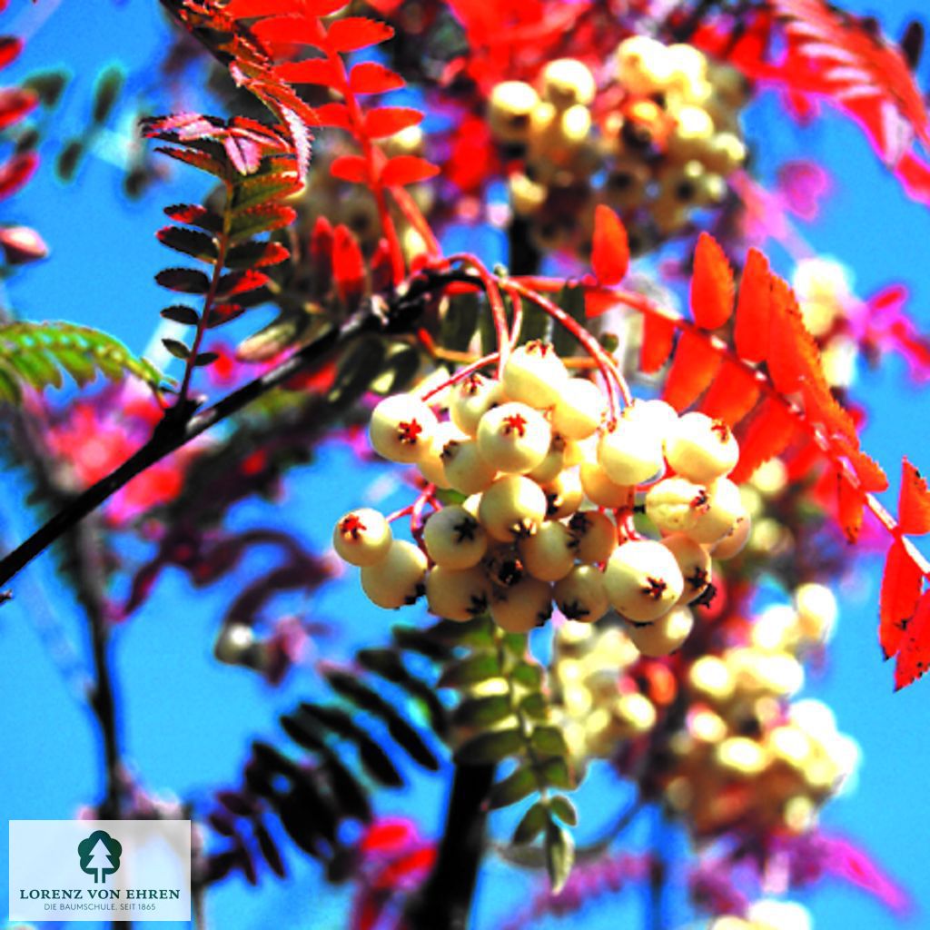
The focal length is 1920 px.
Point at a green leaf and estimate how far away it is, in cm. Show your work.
Pixel: (489, 746)
Edges: (455, 757), (523, 737)
Apparent size = √((523 - 455)² + (757 - 737)²) = 71 px
Real size ≈ 1.1 cm
Depth = focal length × real size / apparent size = 1920 × 1.1 / 71 = 29.7 cm
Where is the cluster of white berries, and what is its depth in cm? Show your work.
Pixel: (551, 502)
Edges: (348, 513), (746, 519)
Apparent size = √((746 - 348)² + (519 - 513)²) = 398 px
Real size ≈ 4.8 cm
Depth = focal length × real size / apparent size = 1920 × 4.8 / 398 = 23.2 cm
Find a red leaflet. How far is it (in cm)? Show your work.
Pixel: (897, 596)
Edges: (889, 657), (904, 543)
Apparent size = √((904 - 889)² + (657 - 543)²) = 115 px
Real size ≈ 1.4 cm
Depth = focal length × real size / apparent size = 1920 × 1.4 / 115 = 23.4 cm
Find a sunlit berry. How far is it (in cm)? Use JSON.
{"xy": [643, 580], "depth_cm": 22.3}
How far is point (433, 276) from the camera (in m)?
0.270
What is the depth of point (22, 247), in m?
0.284
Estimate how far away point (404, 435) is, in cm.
23.2
